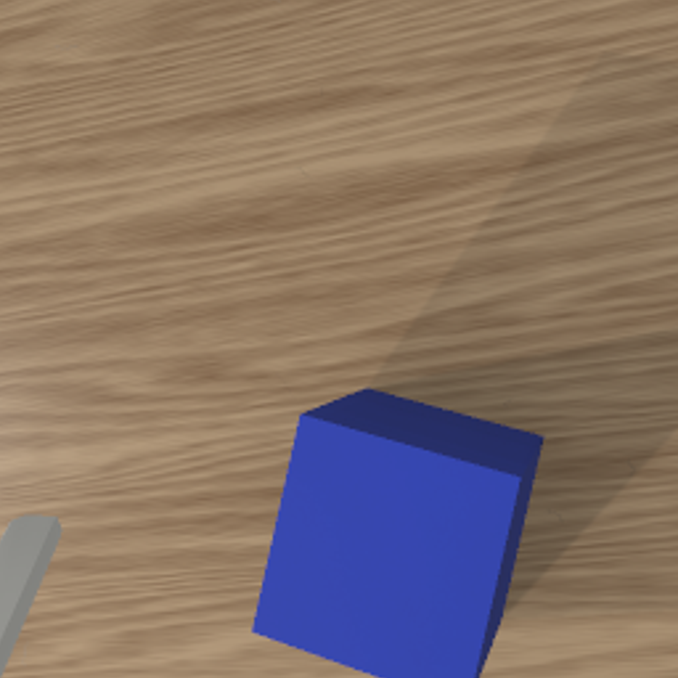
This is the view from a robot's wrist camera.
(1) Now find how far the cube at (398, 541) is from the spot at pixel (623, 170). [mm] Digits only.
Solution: 87
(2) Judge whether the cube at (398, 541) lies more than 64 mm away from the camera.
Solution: Yes.
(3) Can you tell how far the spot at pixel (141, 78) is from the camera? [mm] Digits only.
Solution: 207
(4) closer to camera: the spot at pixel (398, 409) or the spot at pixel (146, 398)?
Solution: spot at pixel (398, 409)
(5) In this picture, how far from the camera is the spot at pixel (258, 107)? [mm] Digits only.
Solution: 198
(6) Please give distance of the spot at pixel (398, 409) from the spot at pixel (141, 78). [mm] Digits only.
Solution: 101
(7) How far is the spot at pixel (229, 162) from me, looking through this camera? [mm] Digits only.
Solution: 201
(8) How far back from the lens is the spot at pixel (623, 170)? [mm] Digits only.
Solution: 173
